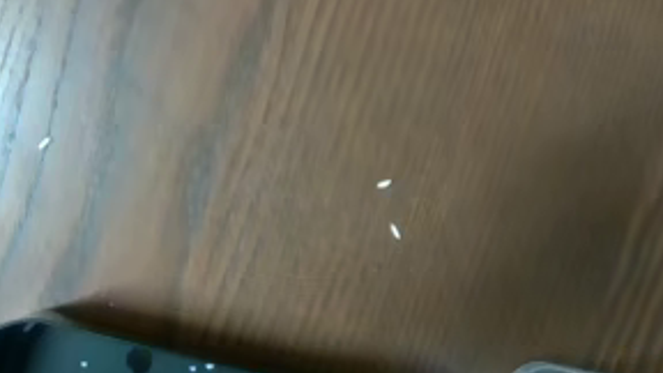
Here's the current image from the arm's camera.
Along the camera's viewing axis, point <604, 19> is 34.5 cm out.
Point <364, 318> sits 33.2 cm from the camera.
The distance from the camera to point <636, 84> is 35.1 cm.
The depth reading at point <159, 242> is 31.1 cm.
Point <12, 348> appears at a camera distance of 29.9 cm.
